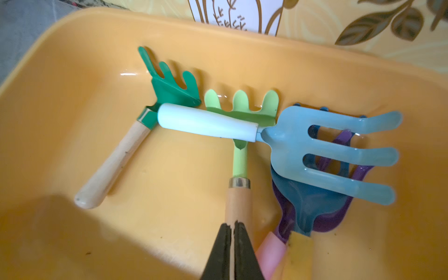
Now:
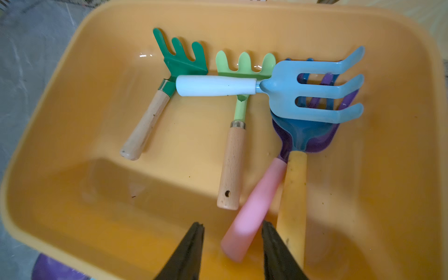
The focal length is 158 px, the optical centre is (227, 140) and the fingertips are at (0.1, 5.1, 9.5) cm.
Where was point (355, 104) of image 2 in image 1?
[383, 185]
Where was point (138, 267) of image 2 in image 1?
out of view
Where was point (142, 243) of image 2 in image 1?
out of view
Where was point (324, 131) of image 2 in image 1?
[336, 205]
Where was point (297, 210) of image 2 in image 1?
out of view
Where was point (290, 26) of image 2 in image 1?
[304, 69]
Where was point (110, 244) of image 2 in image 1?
out of view
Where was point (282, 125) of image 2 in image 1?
[284, 190]
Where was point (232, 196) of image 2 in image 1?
out of view
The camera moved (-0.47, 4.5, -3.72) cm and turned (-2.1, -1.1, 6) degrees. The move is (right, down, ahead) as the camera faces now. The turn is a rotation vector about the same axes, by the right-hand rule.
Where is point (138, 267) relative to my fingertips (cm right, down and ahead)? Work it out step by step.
In image 1: out of view, so can't triangulate
Depth ≈ 12.4 cm
Right of the camera ≈ -7.0 cm
Down from the camera ≈ 9.4 cm
From the fingertips = (right, down, depth) - fingertips = (-7.0, 9.4, 12.4) - (0.1, 5.1, 9.5) = (-7.1, 4.3, 2.9) cm
Between the fingers? no
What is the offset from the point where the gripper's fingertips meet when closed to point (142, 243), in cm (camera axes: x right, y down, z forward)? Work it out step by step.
In image 1: out of view, so can't triangulate
Depth ≈ 15.3 cm
Right of the camera ≈ -8.2 cm
Down from the camera ≈ 9.4 cm
From the fingertips = (right, down, depth) - fingertips = (-8.2, 9.4, 15.3) - (0.1, 5.1, 9.5) = (-8.3, 4.3, 5.8) cm
Between the fingers? no
